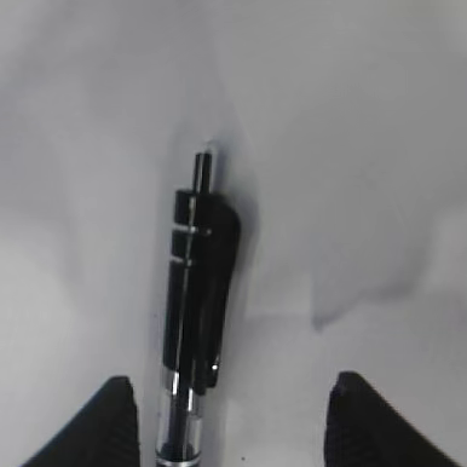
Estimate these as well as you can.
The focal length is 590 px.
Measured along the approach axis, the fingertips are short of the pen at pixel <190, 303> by 21 millimeters.
